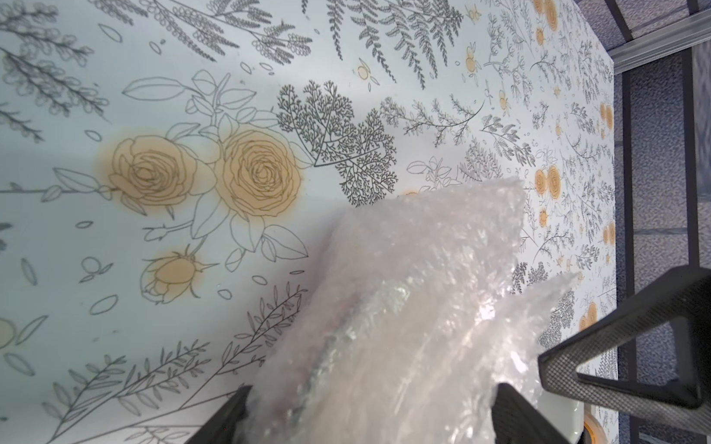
Give the depth of the point at (348, 80) relative to the camera. (in millimetres)
Around 177mm
The point at (598, 104) and the point at (193, 248): which is further from the camera?
The point at (598, 104)
Distance of the point at (25, 350) from the lens? (in millimetres)
Around 98mm
Estimate how far from the lens the point at (151, 396) is. (in millimetres)
Around 115mm
how far apart the point at (279, 24) and the point at (25, 350)
(in millimetres)
Around 157mm
